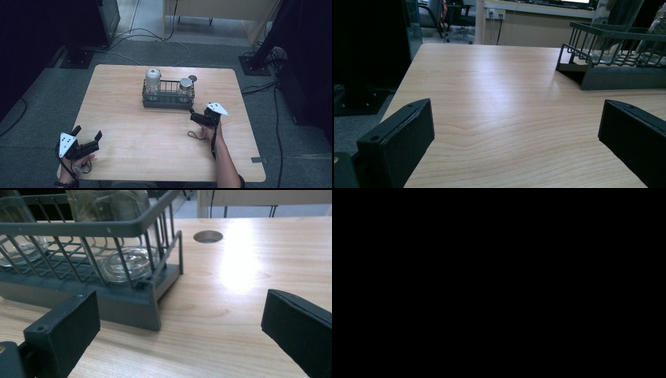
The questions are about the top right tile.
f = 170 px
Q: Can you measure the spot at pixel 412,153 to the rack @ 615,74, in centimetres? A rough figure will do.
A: 34 centimetres
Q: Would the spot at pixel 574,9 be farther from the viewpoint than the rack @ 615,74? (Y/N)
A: Y
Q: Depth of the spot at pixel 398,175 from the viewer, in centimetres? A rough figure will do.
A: 6 centimetres
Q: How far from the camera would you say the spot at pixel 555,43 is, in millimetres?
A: 1772 millimetres
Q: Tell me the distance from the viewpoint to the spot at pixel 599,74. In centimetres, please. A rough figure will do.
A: 30 centimetres
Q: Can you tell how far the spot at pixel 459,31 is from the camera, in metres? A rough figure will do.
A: 3.16 metres
